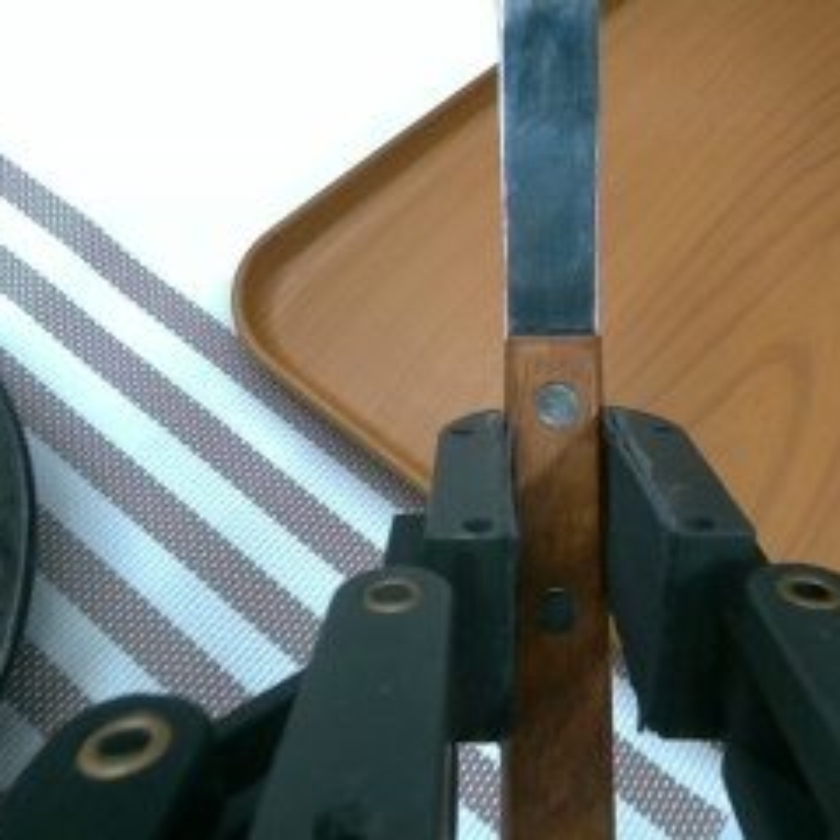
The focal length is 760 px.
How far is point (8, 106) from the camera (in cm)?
25.8
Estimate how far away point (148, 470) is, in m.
0.20
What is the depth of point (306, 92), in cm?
27.9
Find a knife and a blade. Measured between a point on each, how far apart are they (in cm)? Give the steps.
Knife: at (558, 747), depth: about 8.7 cm
Blade: at (547, 33), depth: about 9.5 cm
Difference across the image: about 8.6 cm
Depth difference = 9.5 - 8.7 = 0.8 cm
Distance = sqrt(difference across the image^2 + depth difference^2) = sqrt(8.6^2 + 0.8^2) = 8.6 cm
